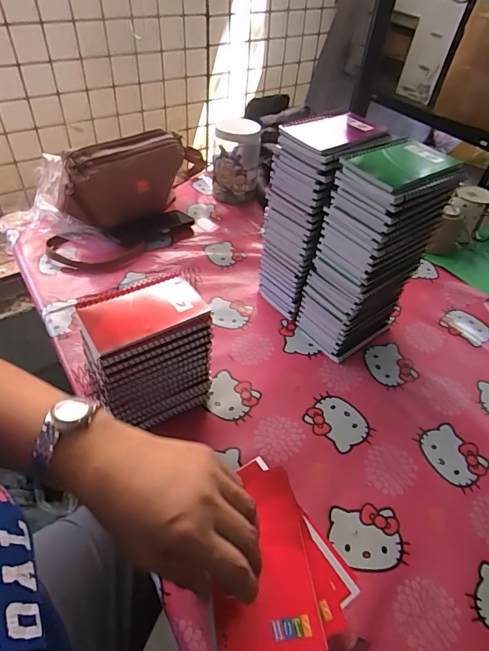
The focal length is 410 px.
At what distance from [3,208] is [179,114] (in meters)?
0.430

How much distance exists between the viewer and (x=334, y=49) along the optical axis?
108.5cm

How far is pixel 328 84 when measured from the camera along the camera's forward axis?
1164mm

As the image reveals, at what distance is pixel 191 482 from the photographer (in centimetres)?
26.4

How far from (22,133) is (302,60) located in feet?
2.266

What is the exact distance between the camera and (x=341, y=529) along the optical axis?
0.463m

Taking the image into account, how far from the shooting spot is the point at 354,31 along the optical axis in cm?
101.8

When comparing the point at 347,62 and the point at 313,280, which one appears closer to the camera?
the point at 313,280

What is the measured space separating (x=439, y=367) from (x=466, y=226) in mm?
362

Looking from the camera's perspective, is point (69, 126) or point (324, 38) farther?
point (324, 38)

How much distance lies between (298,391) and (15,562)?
42.2 centimetres

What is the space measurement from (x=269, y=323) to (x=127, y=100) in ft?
1.869

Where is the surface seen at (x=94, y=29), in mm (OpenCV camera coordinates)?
(-270, -533, 743)

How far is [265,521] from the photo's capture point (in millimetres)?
334

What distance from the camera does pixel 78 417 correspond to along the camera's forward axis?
283mm

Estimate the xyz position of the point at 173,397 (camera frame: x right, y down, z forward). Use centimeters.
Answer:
(-8.9, 9.0, 51.6)

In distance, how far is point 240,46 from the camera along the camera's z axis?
92.2cm

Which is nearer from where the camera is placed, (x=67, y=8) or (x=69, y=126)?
(x=67, y=8)

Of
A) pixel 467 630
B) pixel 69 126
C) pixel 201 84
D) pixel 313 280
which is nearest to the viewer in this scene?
pixel 467 630

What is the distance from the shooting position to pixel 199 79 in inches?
35.88

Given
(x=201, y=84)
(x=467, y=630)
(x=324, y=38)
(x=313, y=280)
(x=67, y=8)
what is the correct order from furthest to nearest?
(x=324, y=38) → (x=201, y=84) → (x=67, y=8) → (x=313, y=280) → (x=467, y=630)

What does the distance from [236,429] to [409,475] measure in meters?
0.221

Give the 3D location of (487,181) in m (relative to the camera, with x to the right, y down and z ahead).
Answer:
(0.512, -0.305, 0.872)
